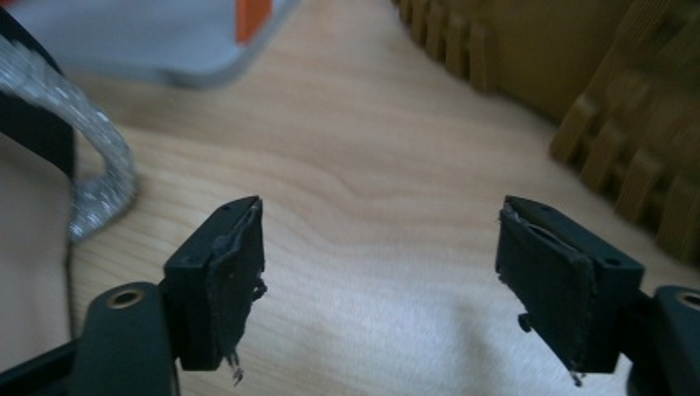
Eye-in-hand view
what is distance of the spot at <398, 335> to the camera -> 4.9 in
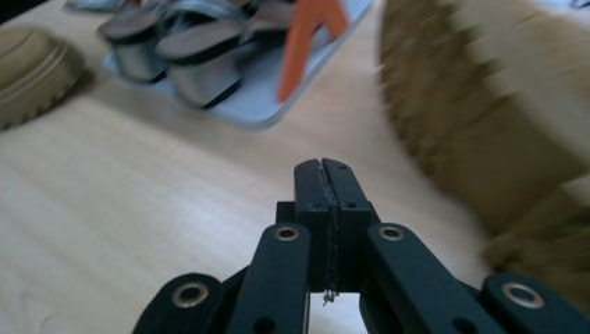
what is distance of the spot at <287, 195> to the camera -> 9.0 in
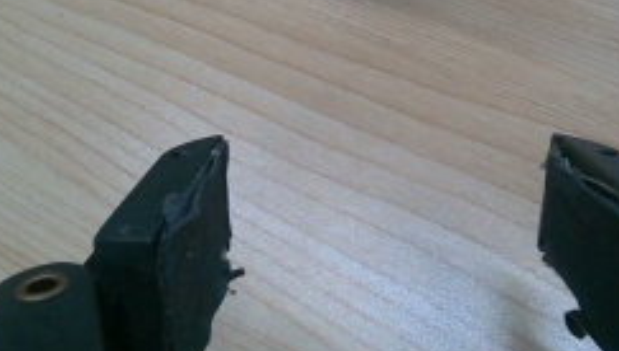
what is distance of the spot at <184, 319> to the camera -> 3.0 in
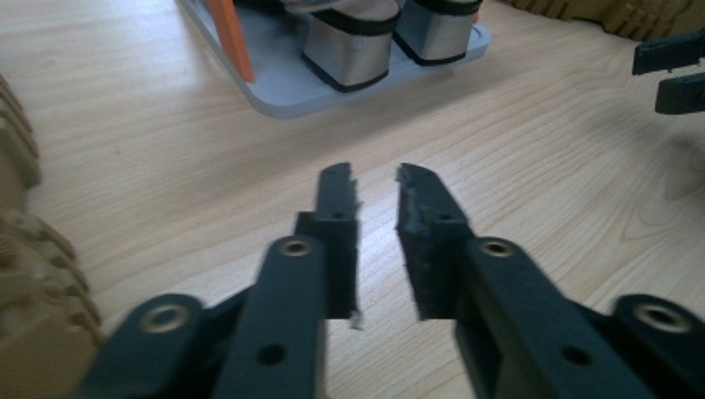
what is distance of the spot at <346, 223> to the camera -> 3.3 in
